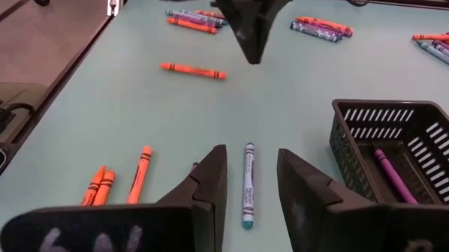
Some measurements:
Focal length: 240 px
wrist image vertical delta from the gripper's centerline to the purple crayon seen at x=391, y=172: Down 7.9cm.
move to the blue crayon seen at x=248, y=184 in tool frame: Right 0.4cm, down 7.9cm, forward 8.8cm.
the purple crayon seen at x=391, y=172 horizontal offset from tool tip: Right 14.6cm.
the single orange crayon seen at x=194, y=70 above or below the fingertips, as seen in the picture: Above.
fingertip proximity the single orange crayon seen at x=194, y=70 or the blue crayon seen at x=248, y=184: The blue crayon.
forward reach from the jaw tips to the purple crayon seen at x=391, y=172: 10.6cm.
